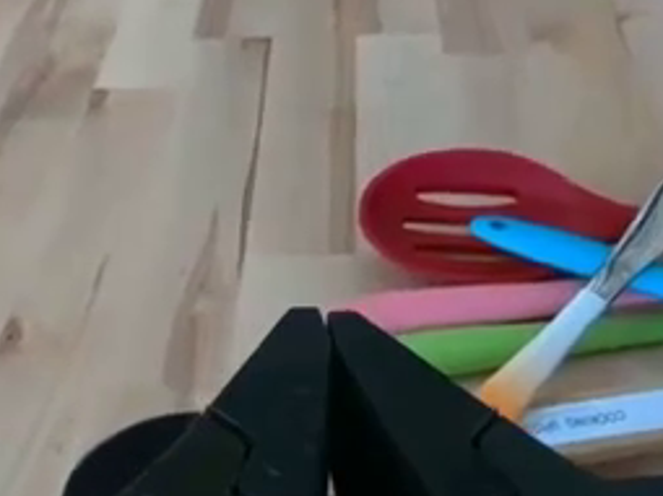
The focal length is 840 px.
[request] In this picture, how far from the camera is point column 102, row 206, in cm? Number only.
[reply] 36.4
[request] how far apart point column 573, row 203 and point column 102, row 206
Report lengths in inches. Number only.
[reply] 7.7
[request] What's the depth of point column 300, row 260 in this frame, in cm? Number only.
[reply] 34.2
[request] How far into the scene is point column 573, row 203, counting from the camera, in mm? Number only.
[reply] 325
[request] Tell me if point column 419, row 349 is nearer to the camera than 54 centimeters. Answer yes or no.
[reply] yes
